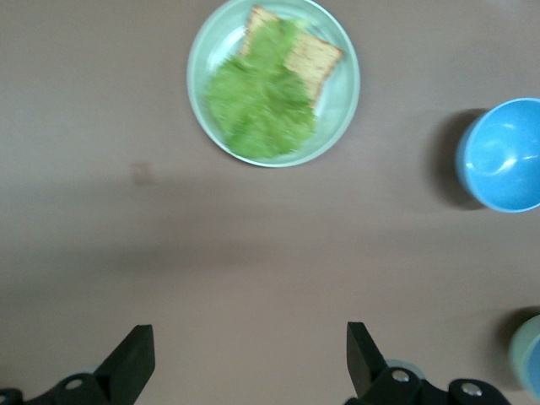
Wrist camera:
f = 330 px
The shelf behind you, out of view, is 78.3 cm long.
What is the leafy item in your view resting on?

It is resting on a bread slice and the pale green plate beneath it.

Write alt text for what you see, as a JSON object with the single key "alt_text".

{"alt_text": "Overhead view of a pale green plate holding bread and lettuce, with a blue bowl to the right and black gripper jaws at the bottom edge."}

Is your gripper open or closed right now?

Your gripper is open, with its two black jaws spread apart.

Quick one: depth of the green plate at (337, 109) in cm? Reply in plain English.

In camera coordinates, the green plate at (337, 109) has a depth of 40.5 cm.

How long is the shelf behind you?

The shelf behind you is 78.3 cm long.

